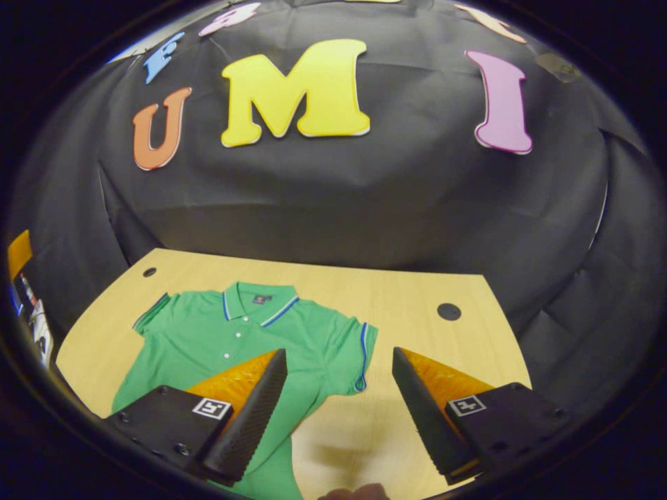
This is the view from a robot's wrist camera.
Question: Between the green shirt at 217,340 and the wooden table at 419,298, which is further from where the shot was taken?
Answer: wooden table

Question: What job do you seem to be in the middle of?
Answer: Probably folding or handling a shirt.

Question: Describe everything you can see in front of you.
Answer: A green collared shirt with blue and white trim lies on a light wooden table, with the two jaws of my gripper reaching in from the bottom of the view. Behind the table hangs a black, creased backdrop with colourful letters on it, including an orange U, a yellow M and a purple I. The table also has two dark round spots near its far edge.

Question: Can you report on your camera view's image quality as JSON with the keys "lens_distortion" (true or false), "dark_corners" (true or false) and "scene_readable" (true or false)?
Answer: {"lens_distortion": true, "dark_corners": true, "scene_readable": true}

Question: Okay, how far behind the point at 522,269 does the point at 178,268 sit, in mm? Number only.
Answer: 110

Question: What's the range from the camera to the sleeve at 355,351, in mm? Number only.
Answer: 335

